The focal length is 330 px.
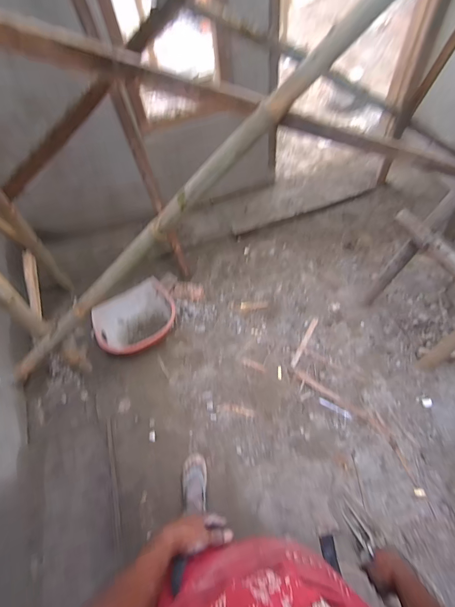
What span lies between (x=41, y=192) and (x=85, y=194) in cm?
21.8

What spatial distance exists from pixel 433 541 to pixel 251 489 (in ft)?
2.358

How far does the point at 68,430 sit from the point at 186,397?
559mm

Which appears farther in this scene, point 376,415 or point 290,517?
point 376,415

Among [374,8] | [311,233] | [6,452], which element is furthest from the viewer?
[311,233]

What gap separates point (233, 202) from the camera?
2.011 m

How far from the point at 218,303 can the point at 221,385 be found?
46.6 centimetres

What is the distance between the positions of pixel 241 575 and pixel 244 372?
4.058ft

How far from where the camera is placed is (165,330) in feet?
5.761

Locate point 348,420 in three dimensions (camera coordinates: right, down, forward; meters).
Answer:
(0.544, 0.526, 1.488)

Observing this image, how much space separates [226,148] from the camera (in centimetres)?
88.7

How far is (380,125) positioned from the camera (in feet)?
7.121

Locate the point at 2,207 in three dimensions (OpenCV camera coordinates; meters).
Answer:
(-0.920, -0.394, 1.349)

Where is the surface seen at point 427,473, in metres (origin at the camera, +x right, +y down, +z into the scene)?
(0.830, 0.706, 1.371)

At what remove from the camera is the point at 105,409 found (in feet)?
5.129

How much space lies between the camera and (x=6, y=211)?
1.364m

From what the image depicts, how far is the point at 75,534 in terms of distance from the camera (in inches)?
51.08

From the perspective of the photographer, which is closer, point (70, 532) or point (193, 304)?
point (70, 532)

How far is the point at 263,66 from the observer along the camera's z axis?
5.157 ft

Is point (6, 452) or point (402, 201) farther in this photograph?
point (402, 201)

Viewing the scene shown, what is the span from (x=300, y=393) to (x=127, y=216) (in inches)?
56.44

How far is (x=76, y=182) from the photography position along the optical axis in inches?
71.11

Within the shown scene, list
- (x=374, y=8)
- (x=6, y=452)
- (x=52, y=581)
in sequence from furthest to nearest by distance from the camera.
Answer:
1. (x=6, y=452)
2. (x=52, y=581)
3. (x=374, y=8)
